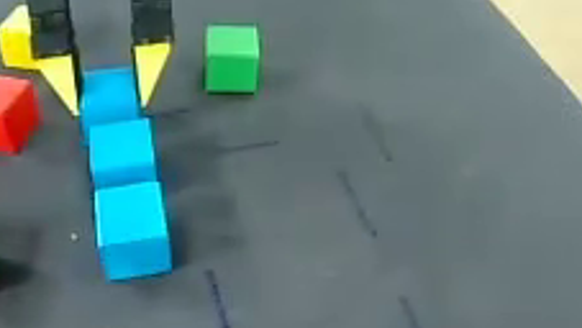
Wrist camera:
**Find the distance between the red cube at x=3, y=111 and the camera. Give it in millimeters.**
approximately 247 mm

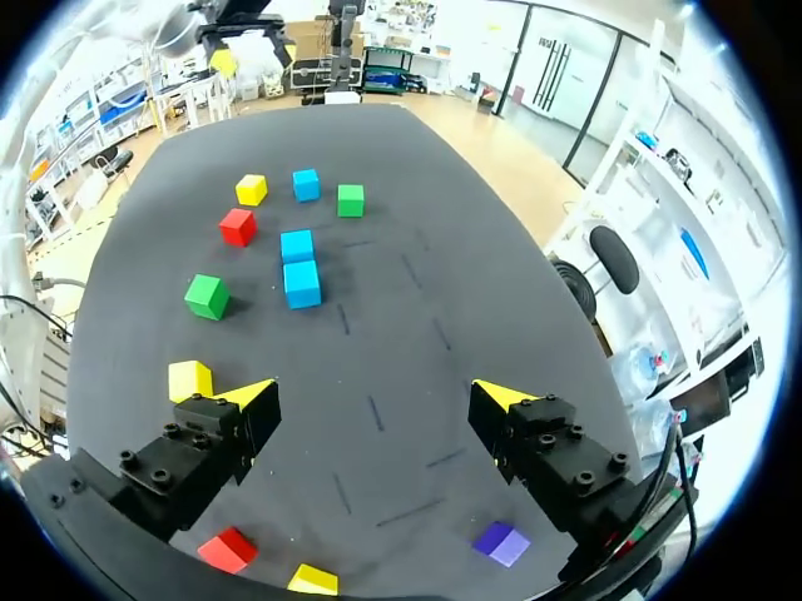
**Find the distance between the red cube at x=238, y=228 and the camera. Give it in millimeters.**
approximately 247 mm

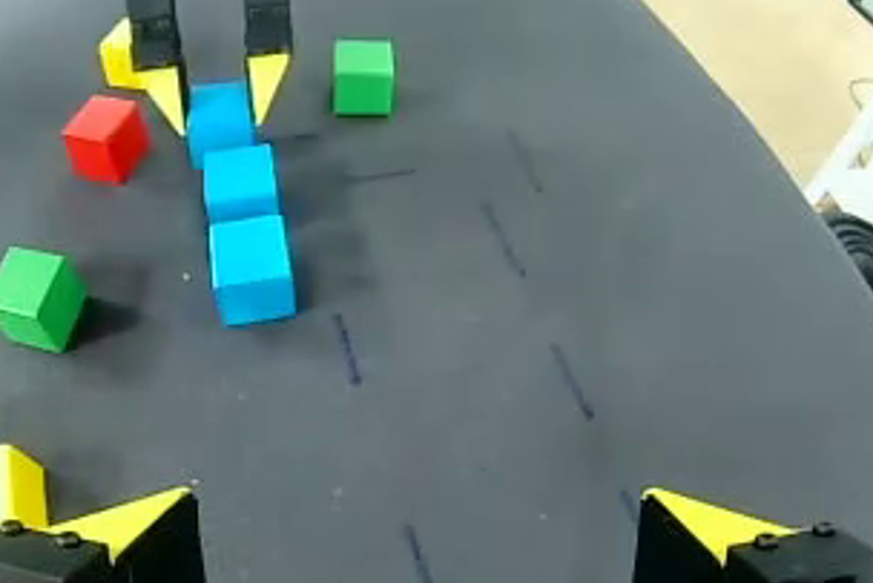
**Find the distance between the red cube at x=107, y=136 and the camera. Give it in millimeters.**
approximately 247 mm

